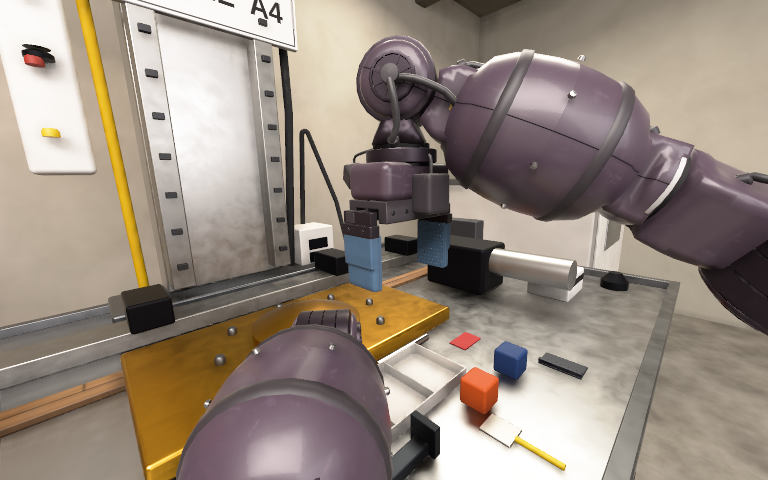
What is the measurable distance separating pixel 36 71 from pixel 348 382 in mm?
1244

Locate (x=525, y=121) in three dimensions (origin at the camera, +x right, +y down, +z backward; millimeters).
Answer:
(101, -84, -217)

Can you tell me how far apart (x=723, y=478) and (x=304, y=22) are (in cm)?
347.1

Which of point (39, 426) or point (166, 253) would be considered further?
point (166, 253)

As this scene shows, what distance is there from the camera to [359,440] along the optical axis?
0.162m

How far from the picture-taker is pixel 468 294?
3.785 feet

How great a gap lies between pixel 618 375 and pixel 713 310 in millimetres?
3152

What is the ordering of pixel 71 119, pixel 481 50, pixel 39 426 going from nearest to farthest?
pixel 39 426 → pixel 71 119 → pixel 481 50

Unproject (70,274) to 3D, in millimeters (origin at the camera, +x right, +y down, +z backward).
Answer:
(-1604, 177, -1562)

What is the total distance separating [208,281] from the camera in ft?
3.845

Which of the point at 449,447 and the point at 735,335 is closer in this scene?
the point at 449,447

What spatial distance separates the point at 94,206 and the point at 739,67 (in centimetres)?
451.8

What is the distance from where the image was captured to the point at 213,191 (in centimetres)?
114.4

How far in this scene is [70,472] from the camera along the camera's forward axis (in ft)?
1.566

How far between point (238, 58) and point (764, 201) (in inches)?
55.01

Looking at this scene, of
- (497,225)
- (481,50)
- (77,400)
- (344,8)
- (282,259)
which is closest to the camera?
(77,400)

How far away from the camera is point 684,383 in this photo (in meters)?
1.932

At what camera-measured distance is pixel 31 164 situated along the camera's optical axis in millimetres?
842

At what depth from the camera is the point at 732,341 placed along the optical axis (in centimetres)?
239.1

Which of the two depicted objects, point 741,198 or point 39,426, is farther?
point 39,426

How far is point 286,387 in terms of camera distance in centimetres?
16.6

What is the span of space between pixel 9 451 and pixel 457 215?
7.219 feet

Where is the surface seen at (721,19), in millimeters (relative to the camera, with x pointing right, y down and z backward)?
(2669, -1744, -2414)
